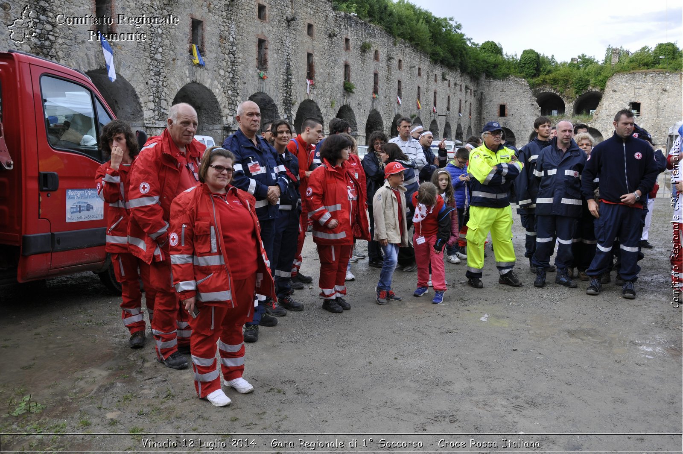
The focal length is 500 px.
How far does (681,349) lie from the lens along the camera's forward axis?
434 centimetres

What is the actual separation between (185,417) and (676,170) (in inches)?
218

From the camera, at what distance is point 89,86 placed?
5.54 metres

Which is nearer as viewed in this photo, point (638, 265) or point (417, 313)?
point (417, 313)

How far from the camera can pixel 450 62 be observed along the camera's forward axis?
4331 centimetres

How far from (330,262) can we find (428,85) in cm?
3651

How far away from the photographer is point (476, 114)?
51.8 m

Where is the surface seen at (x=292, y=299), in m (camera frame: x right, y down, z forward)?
(-0.57, 0.84, 5.85)

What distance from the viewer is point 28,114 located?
478 cm

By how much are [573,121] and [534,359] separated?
45.3m

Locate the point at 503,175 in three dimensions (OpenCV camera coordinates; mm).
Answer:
(1948, -616, 6020)

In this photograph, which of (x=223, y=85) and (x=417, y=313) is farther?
(x=223, y=85)

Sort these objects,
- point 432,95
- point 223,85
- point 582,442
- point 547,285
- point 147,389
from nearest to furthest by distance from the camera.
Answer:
point 582,442
point 147,389
point 547,285
point 223,85
point 432,95

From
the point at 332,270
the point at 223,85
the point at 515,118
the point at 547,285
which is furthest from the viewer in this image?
the point at 515,118

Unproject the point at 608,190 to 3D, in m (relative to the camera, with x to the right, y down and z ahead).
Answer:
(3.15, -0.43, 5.90)

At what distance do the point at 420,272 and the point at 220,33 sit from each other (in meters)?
15.9

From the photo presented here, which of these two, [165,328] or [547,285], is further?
[547,285]

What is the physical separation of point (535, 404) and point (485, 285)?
3.26m

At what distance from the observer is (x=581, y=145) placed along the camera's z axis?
720 cm

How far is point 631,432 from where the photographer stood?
298 centimetres

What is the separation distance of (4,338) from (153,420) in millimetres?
2459

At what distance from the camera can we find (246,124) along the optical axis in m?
4.62

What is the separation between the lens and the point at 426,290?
607cm
